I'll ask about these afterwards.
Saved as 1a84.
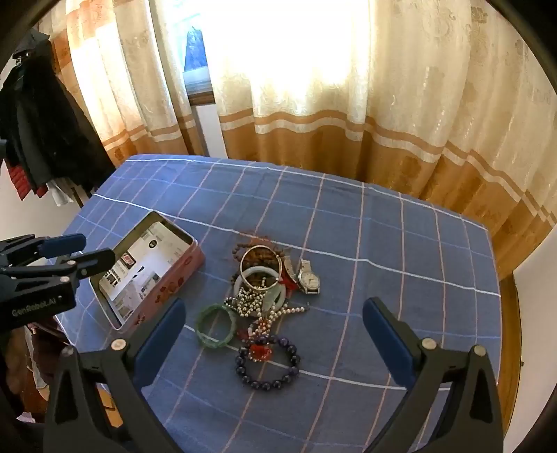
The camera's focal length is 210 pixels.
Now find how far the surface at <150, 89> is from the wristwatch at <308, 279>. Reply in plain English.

About 903 mm apart.

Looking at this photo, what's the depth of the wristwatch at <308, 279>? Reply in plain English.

Depth: 304 mm.

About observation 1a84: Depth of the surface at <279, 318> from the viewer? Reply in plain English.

283 mm or so.

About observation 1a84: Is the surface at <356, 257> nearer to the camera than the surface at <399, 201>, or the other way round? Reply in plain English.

The surface at <356, 257> is the nearer one.

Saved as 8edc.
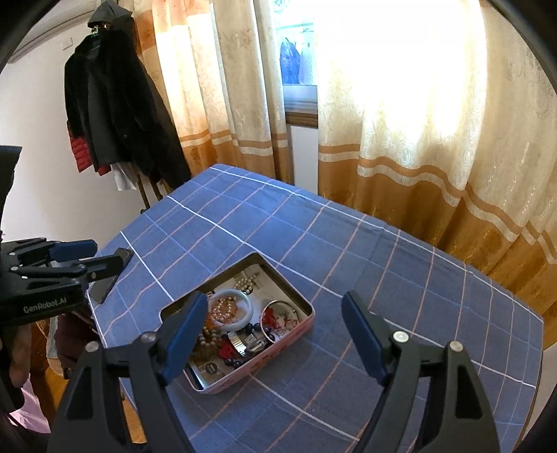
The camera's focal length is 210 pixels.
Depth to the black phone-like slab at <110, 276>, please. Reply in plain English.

I'd estimate 141 mm.

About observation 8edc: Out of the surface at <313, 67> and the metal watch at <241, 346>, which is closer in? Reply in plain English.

The metal watch at <241, 346>.

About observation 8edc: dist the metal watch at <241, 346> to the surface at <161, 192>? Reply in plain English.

I'd say 1354 mm.

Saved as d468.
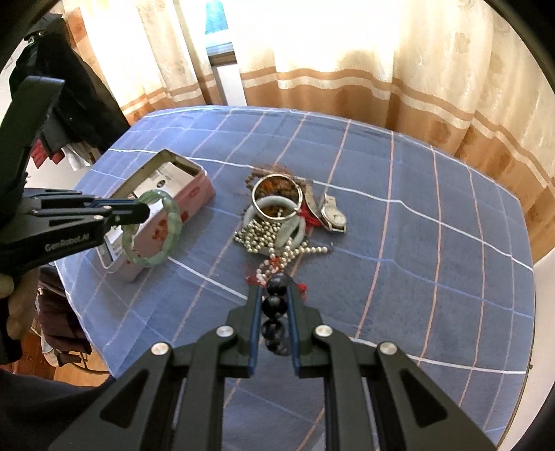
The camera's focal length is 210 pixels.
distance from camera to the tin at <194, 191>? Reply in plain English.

Roughly 276 mm from the viewpoint.

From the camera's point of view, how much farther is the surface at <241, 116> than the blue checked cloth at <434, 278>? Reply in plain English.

Just about 221 mm.

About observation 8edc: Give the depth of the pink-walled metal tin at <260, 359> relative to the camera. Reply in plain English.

The camera is 247 mm from the pink-walled metal tin at <260, 359>.

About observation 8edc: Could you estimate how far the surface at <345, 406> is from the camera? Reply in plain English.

208 mm from the camera.

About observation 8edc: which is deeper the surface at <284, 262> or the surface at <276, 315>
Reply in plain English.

That would be the surface at <284, 262>.

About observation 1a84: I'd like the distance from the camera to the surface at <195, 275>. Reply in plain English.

334 mm.

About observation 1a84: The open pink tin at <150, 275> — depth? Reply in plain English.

Estimated at 337 mm.

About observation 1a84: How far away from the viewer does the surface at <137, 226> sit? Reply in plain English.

Maybe 359 mm.

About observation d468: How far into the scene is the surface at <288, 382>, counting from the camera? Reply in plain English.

About 171 mm from the camera.

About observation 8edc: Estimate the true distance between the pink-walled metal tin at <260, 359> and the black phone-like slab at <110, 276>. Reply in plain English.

approx 206 mm

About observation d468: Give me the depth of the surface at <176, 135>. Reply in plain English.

Somewhere near 433 mm.

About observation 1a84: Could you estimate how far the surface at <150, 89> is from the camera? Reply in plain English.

603 mm.

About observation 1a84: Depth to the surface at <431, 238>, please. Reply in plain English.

Around 332 mm.

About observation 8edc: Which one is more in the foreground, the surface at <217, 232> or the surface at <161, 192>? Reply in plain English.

Closer: the surface at <217, 232>

